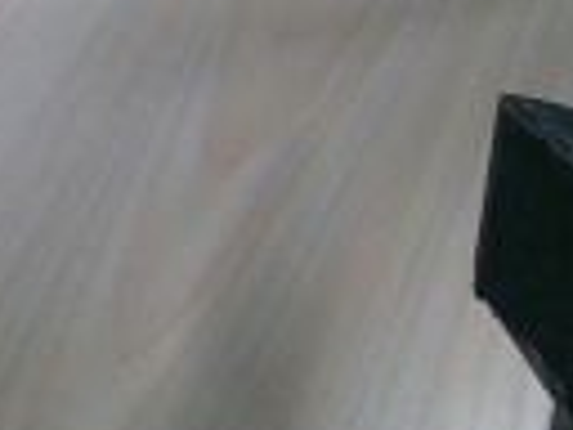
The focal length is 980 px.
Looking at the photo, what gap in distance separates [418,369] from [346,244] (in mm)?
26

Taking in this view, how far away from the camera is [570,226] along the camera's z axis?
3.65 inches

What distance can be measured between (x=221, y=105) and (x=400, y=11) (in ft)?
0.17

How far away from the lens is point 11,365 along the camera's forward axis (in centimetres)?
16.0

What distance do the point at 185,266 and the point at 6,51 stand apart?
0.06 metres

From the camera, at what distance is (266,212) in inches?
7.30

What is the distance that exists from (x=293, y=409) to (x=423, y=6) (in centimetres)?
10.1

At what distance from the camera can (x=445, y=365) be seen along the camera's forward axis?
17.7cm

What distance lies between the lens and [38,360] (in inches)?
6.34

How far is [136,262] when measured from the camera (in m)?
0.17

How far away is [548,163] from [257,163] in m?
0.10

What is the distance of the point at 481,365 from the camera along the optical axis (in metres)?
0.18

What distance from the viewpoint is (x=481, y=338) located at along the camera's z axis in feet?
0.59

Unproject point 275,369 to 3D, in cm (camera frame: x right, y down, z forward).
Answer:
(-0.3, 2.6, 16.9)

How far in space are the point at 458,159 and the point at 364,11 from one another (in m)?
0.04

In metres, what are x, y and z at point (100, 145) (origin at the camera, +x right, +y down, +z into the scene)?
(-0.036, -0.013, 0.185)

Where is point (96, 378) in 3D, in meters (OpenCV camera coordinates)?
(-0.032, 0.027, 0.162)

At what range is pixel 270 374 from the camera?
0.554 feet
